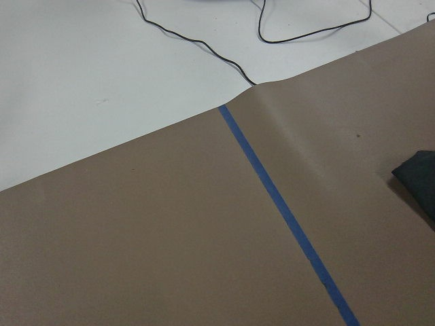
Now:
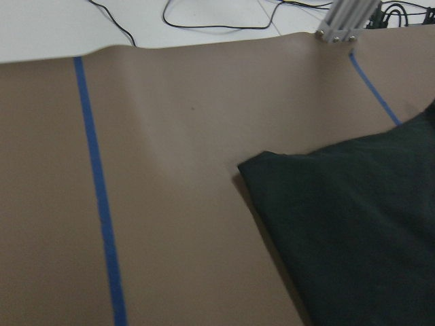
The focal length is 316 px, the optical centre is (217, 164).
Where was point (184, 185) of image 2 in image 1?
[384, 224]
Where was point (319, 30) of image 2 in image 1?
out of view
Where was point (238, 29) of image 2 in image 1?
[339, 28]
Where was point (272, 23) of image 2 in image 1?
[373, 11]
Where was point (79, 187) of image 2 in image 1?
[279, 245]
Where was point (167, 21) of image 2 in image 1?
[265, 39]
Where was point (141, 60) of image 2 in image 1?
[282, 93]
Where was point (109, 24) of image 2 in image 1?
[211, 58]
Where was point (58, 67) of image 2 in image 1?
[209, 121]
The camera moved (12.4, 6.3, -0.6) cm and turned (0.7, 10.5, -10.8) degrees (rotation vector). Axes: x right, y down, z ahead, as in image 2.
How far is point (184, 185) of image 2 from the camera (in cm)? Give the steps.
Same point in image 1: (384, 224)
Lens distortion: small
With the camera's turn undone = (384, 224) rotated by (-0.7, -10.5, 10.8) degrees = (303, 247)
Disparity in x = 303 - 184 = 119 px
Pixels from centre = 303 - 217 = 86 px
Depth = (focal length * move right - pixels from centre * move ahead) / disparity = (316 * 12.4 - 86 * (-0.6)) / 119 = (3918.4 - (-51.6)) / 119 = 3970 / 119 = 33.4 cm
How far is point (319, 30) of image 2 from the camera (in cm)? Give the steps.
Same point in image 1: out of view, so can't triangulate
Depth by eye ~ 50.5 cm
